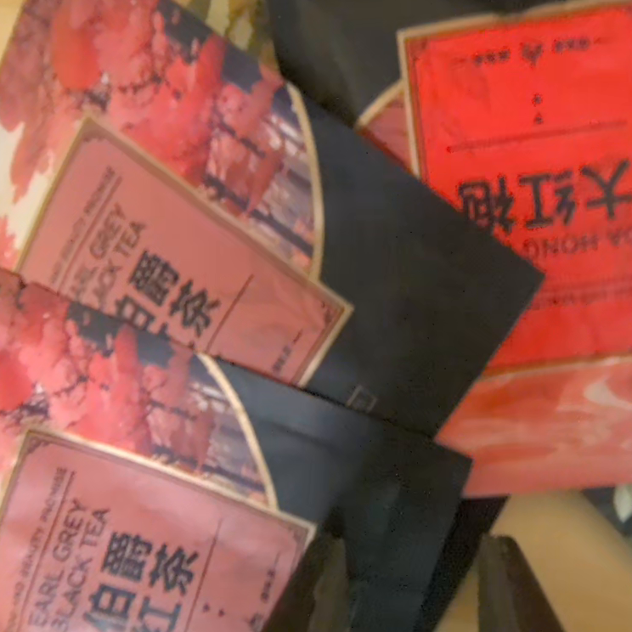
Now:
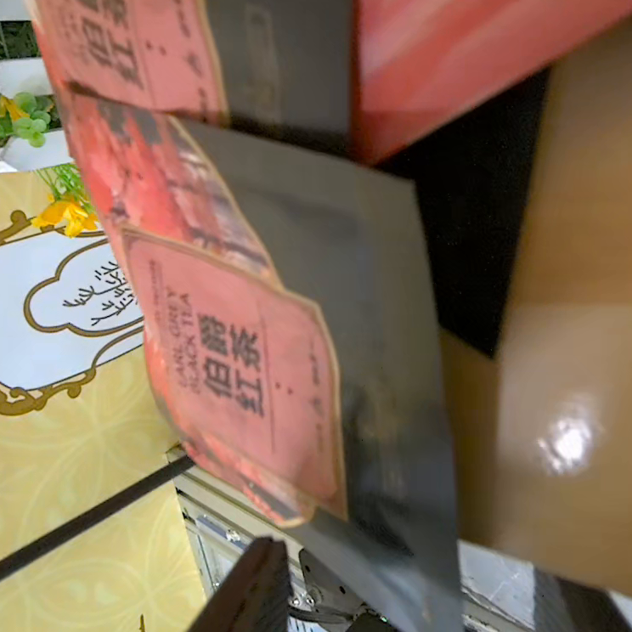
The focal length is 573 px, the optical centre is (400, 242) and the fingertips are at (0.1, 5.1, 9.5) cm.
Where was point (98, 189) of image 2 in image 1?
[8, 377]
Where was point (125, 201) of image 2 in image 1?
[53, 402]
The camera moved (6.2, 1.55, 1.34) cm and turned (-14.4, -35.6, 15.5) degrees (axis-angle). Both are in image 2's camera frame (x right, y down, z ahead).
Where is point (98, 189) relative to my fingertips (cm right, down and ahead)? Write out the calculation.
Match in image 1: (8, 377)
Lens distortion: small
With the camera's turn undone = (8, 377) rotated by (14.4, 35.6, -15.5) degrees = (436, 255)
Disparity in x = 436 - 98 = 338 px
Pixels from centre = 436 - 400 = 36 px
Depth = (focal length * move right - pixels from centre * move ahead) / disparity = (573 * 6.2 - 36 * 1.34) / 338 = (3552.6 - 48.24) / 338 = 3504.36 / 338 = 10.4 cm
Right of the camera = (x - centre x) * depth / focal length = (98 - 400) * 10.4 / 573 = -5.5 cm
Down from the camera = (y - centre y) * depth / focal length = (189 - 242) * 10.4 / 573 = -1.0 cm
From the fingertips = (right, down, depth) - fingertips = (-5.5, -1.0, 10.4) - (0.1, 5.1, 9.5) = (-5.6, -6.1, 0.9) cm
Between the fingers? no
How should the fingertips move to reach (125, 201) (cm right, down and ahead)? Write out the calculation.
Match in image 1: (53, 402)
Lens distortion: small
With the camera's turn undone = (53, 402) rotated by (14.4, 35.6, -15.5) degrees = (474, 269)
Disparity in x = 474 - 125 = 349 px
Pixels from centre = 474 - 400 = 74 px
Depth = (focal length * move right - pixels from centre * move ahead) / disparity = (573 * 6.2 - 74 * 1.34) / 349 = (3552.6 - 99.16) / 349 = 3453.44 / 349 = 9.9 cm
Right of the camera = (x - centre x) * depth / focal length = (125 - 400) * 9.9 / 573 = -4.8 cm
Down from the camera = (y - centre y) * depth / focal length = (201 - 242) * 9.9 / 573 = -0.7 cm
From the fingertips = (right, down, depth) - fingertips = (-4.8, -0.7, 9.9) - (0.1, 5.1, 9.5) = (-4.9, -5.8, 0.4) cm
Between the fingers? no
